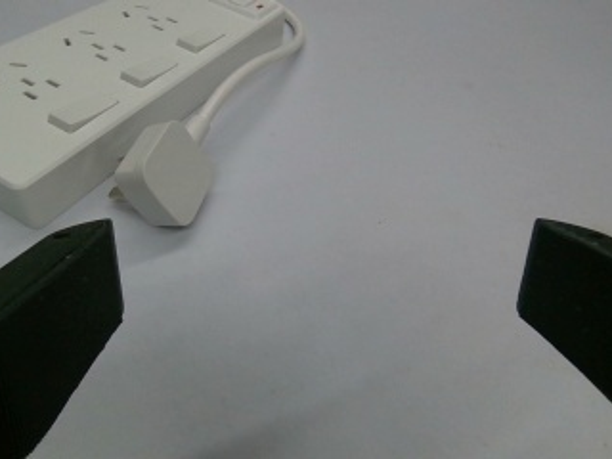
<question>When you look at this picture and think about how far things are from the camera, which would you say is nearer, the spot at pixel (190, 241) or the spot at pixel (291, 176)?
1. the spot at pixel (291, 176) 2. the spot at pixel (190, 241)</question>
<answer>2.</answer>
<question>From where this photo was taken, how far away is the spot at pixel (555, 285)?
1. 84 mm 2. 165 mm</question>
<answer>1.</answer>
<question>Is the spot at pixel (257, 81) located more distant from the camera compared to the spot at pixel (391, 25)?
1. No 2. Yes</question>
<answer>1.</answer>
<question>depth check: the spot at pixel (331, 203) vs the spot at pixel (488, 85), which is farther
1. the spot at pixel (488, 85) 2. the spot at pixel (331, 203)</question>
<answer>1.</answer>
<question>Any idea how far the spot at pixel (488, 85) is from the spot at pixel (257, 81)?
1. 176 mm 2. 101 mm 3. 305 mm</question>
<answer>1.</answer>
